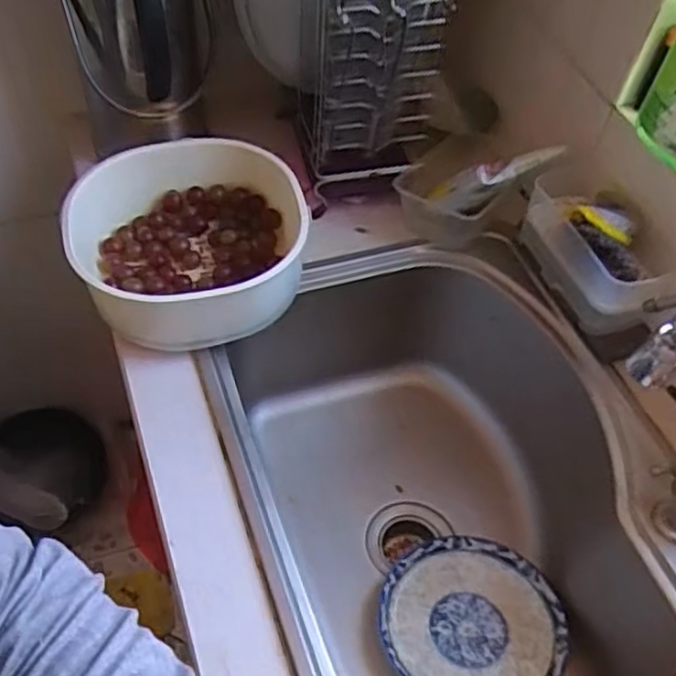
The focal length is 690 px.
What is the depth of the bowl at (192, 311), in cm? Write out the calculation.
Edges: (59, 225), (310, 225)
Actual span ≈ 27.2 cm
Apparent span = 310 − 59 = 251 px
Depth = focal length × actual span / apparent span = 690 × 27.2 / 251 = 74.8 cm
